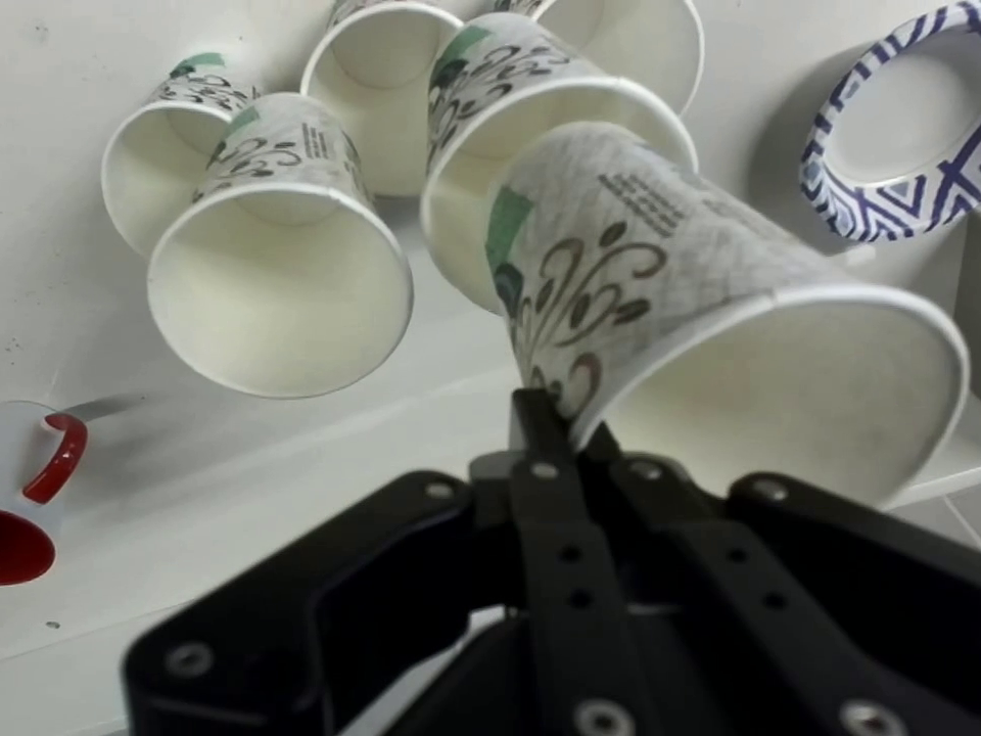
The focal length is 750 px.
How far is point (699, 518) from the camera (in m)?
0.110
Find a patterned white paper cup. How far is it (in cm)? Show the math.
Position in the image: (754, 364)
Opposite edges: (490, 226), (920, 468)
Apparent size = √((920 − 490)² + (468 − 226)²) = 493 px
Actual size ≈ 11.2 cm
Depth = focal length × actual size / apparent size = 750 × 11.2 / 493 = 17.0 cm
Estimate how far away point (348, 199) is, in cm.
23.5
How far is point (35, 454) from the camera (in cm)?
52.5
